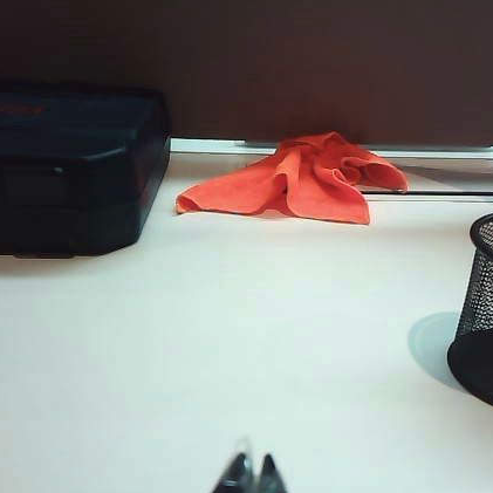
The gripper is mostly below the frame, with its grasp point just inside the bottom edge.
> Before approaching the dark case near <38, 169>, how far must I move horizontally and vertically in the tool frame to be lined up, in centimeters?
left: 20.2 and down: 5.9
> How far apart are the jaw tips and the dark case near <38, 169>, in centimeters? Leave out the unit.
39.6
